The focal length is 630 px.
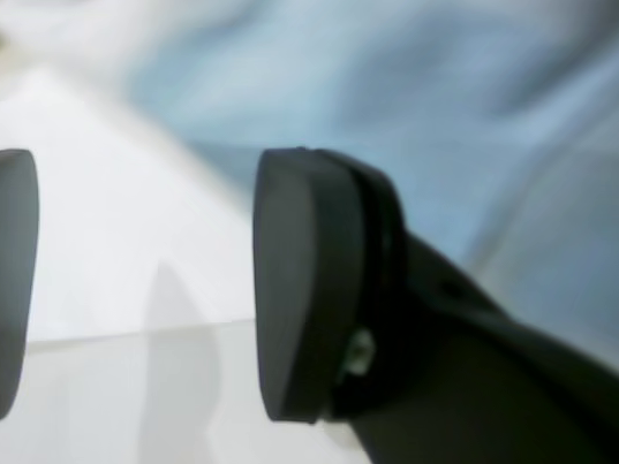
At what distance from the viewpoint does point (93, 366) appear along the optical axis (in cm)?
19.0

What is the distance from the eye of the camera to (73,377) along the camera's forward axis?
0.628 ft

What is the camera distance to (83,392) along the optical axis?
0.625 ft

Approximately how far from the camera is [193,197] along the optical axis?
7.25 inches

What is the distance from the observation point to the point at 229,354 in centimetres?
18.0

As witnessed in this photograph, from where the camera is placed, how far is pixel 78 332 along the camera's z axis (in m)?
0.19

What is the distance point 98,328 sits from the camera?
18.9 cm

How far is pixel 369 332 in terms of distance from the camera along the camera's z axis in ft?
0.28

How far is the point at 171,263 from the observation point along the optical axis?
185 millimetres
